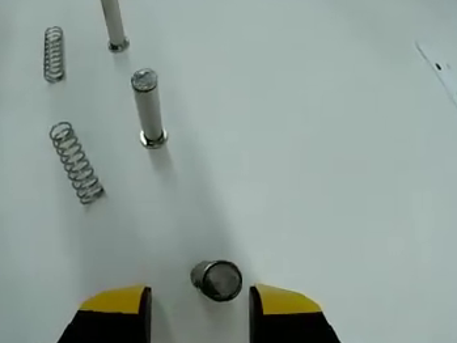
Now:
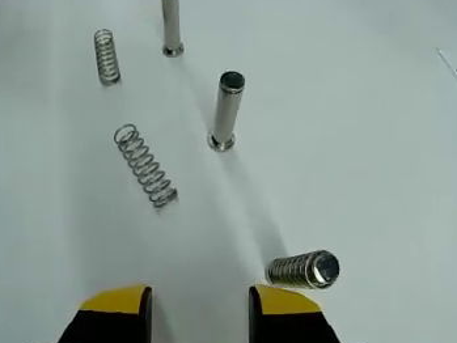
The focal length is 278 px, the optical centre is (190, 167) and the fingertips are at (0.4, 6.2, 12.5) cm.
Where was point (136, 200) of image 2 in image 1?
[69, 198]
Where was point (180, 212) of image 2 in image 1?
[112, 210]
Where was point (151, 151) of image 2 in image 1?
[83, 148]
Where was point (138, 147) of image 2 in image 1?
[71, 144]
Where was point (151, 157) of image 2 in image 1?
[82, 155]
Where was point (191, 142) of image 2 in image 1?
[127, 139]
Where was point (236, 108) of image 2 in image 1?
[157, 105]
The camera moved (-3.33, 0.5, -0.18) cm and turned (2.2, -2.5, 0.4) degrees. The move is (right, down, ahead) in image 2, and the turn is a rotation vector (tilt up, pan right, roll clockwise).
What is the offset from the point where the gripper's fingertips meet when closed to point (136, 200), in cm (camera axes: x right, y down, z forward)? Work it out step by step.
In image 1: (69, 198)
Lens distortion: too large to triangulate
Depth ≈ 15.6 cm
Right of the camera = (x - centre x) × depth / focal length = (136 - 190) × 15.6 / 278 = -3.0 cm
Down from the camera = (y - centre y) × depth / focal length = (200 - 167) × 15.6 / 278 = 1.9 cm
Offset = (right, down, depth) - fingertips = (-3.0, 1.9, 15.6) - (0.4, 6.2, 12.5) = (-3.4, -4.3, 3.1) cm
Between the fingers? no
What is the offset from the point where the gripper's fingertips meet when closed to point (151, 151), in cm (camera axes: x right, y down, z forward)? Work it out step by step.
In image 1: (83, 148)
Lens distortion: too large to triangulate
Depth ≈ 16.8 cm
Right of the camera = (x - centre x) × depth / focal length = (151 - 190) × 16.8 / 278 = -2.4 cm
Down from the camera = (y - centre y) × depth / focal length = (151 - 167) × 16.8 / 278 = -1.0 cm
Offset = (right, down, depth) - fingertips = (-2.4, -1.0, 16.8) - (0.4, 6.2, 12.5) = (-2.8, -7.2, 4.3) cm
Between the fingers? no
